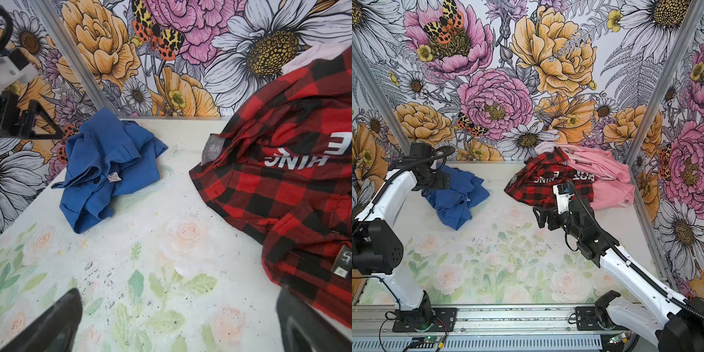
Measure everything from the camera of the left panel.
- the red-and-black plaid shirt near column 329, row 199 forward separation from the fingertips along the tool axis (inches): 7.8
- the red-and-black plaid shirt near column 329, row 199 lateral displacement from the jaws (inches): 9.3 right
